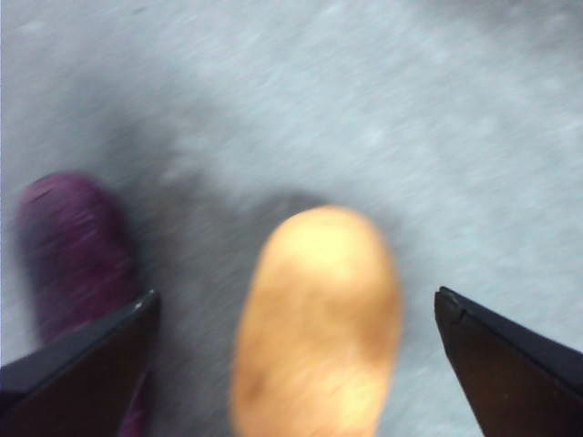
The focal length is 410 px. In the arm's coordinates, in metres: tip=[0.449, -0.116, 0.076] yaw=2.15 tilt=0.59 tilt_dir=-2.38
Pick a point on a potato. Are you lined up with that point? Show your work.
Potato: at (319, 319)
Going straight down, the gripper lands at: (301, 303)
Error right in the image ≈ 0.006 m
Error up in the image ≈ -0.005 m
Image right, in the arm's axes = (cos(yaw), sin(yaw)) = (cos(2.15), sin(2.15)) = (-0.547, 0.837)
Image up, in the arm's axes = (-sin(yaw), cos(yaw)) = (-0.837, -0.547)
Move = error right * image right + error up * image up = 0.006 * (-0.547, 0.837) + (-0.005) * (-0.837, -0.547) = (0.001, 0.008) m
Goal = tip + move = (0.449, -0.116) + (0.001, 0.008) = (0.450, -0.108) m
Distance to move = sqrt(0.001^2 + 0.008^2) = 0.008 m
Lined up (within 0.02 m)? 0.008 < 0.02, so yes
